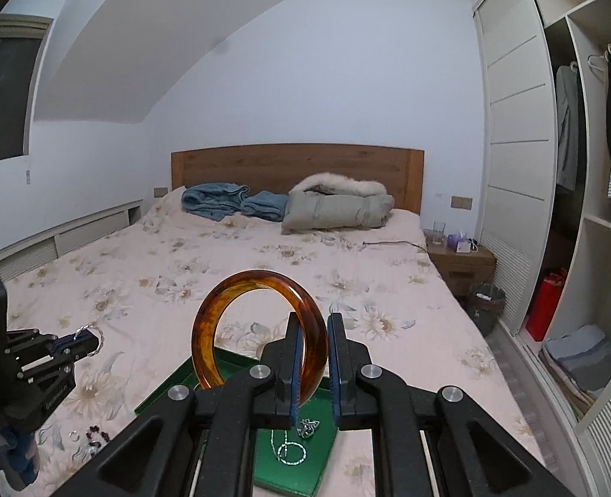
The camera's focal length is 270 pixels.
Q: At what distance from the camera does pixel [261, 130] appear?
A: About 170 cm
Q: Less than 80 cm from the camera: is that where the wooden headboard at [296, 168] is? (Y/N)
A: N
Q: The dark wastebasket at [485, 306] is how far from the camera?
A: About 121 cm
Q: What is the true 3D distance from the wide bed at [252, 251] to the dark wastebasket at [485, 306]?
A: About 127 cm
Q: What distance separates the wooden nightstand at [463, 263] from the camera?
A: About 134 cm
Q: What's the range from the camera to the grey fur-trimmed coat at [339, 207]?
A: About 126 cm
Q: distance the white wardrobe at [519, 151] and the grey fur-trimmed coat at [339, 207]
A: About 111 cm
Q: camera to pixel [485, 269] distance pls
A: About 131 cm
